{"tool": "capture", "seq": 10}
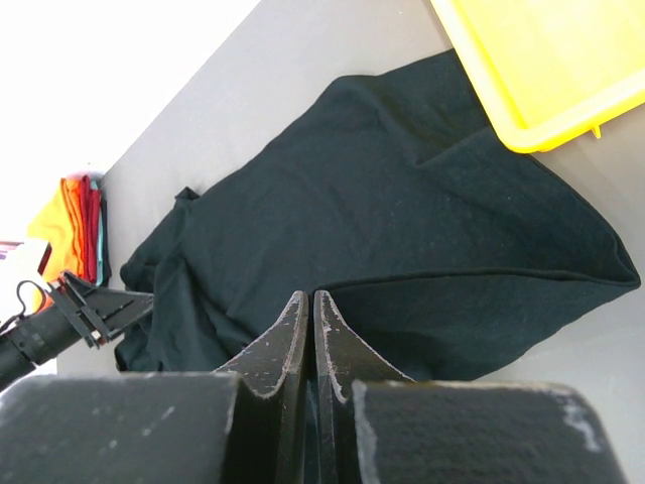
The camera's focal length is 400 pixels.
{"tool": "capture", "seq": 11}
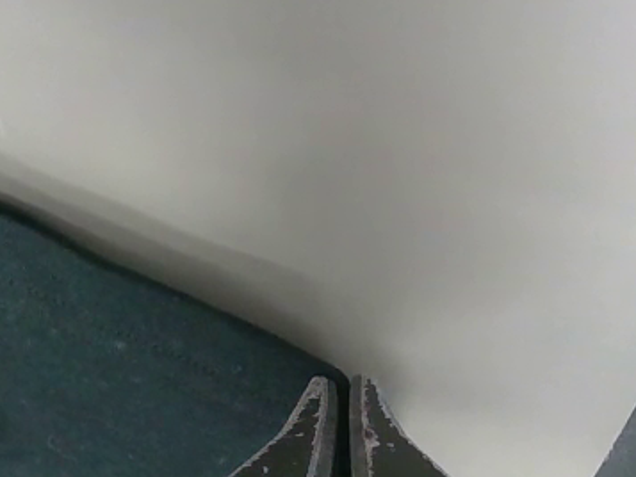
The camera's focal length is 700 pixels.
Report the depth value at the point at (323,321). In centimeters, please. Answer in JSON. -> {"estimate_cm": 15.4}
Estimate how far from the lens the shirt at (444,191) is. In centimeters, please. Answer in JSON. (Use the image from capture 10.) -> {"estimate_cm": 33.4}
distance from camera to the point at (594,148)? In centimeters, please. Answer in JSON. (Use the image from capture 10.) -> {"estimate_cm": 27.2}
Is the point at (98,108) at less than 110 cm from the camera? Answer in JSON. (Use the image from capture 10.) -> {"estimate": true}
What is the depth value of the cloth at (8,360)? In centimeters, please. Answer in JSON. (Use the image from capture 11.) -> {"estimate_cm": 16.2}
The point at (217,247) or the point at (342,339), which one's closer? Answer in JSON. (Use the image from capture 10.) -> {"estimate": "point at (342,339)"}
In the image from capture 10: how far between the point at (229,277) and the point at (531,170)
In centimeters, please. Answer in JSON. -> {"estimate_cm": 35.3}
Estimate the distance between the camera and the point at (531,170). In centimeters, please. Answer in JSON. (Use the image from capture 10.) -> {"estimate_cm": 27.1}
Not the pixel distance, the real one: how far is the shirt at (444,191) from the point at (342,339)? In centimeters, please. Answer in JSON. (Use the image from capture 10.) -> {"estimate_cm": 26.6}
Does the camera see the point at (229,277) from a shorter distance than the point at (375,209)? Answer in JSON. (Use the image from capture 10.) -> {"estimate": false}
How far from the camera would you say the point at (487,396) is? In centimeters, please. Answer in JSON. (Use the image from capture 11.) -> {"estimate_cm": 15.5}
